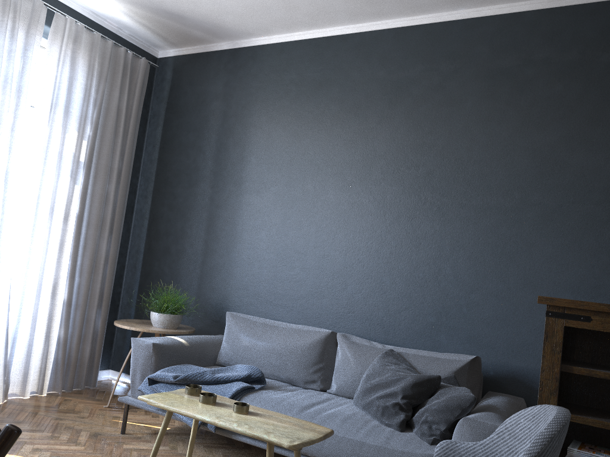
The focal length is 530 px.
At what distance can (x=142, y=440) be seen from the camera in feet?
10.5

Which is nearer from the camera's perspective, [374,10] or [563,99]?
[563,99]

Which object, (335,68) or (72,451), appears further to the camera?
(335,68)

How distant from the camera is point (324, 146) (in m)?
3.90

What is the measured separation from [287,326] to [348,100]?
5.55 ft

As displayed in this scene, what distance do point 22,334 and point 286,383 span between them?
1947 mm

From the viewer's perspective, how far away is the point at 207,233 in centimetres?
434

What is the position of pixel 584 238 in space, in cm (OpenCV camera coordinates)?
(159, 1, 300)

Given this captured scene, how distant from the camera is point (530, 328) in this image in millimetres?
3076

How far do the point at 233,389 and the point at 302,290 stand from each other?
3.43 ft

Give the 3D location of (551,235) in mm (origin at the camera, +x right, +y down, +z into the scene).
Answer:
(1442, -9, 3084)

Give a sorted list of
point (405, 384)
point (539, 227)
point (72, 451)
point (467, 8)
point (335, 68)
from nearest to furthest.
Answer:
point (405, 384), point (72, 451), point (539, 227), point (467, 8), point (335, 68)

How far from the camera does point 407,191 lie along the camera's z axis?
3547 mm

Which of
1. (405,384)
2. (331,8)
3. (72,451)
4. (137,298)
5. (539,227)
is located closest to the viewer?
(405,384)

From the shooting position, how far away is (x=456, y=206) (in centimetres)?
338

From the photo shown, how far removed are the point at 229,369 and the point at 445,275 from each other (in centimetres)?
148

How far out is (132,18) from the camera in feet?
14.0

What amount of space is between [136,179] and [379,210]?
2.37 m

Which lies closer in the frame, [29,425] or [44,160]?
[29,425]

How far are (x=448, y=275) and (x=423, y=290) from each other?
184 mm

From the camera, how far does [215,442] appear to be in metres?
3.35

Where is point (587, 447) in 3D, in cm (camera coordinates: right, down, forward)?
(142, 106, 265)

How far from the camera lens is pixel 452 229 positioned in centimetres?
337
